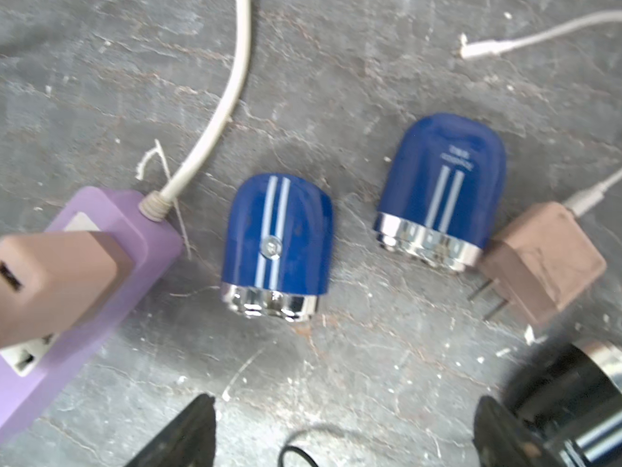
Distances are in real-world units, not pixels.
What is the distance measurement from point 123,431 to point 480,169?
0.25m

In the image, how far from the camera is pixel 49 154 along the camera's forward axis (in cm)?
21.3

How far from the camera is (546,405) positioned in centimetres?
14.4

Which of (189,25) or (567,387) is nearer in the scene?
(567,387)

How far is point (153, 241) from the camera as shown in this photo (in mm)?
179

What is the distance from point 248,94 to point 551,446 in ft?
0.77

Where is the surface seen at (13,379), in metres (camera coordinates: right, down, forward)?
(-0.152, 0.070, 0.186)

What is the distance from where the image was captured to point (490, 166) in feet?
0.46

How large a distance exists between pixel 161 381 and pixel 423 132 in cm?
20.1

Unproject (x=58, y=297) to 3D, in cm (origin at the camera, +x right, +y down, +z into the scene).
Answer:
(-10.0, 2.4, 14.1)

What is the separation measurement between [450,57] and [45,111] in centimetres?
24.2

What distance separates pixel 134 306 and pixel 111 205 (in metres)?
0.06

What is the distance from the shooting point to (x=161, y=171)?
7.87 inches

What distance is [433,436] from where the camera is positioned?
17.7cm

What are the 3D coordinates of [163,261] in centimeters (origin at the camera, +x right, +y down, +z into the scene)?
(-8.1, 1.4, 18.9)

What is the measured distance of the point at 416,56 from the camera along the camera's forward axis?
17.1cm

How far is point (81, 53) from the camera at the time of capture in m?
0.21

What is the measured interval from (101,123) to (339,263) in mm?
163

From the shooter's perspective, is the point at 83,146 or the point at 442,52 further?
the point at 83,146

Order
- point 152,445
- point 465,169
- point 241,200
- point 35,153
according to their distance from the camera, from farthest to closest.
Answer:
point 35,153, point 241,200, point 465,169, point 152,445

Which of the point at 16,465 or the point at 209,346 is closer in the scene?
the point at 209,346

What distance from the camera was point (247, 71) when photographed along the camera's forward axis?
0.619 feet

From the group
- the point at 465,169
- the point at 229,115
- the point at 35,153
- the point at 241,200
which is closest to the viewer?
the point at 465,169
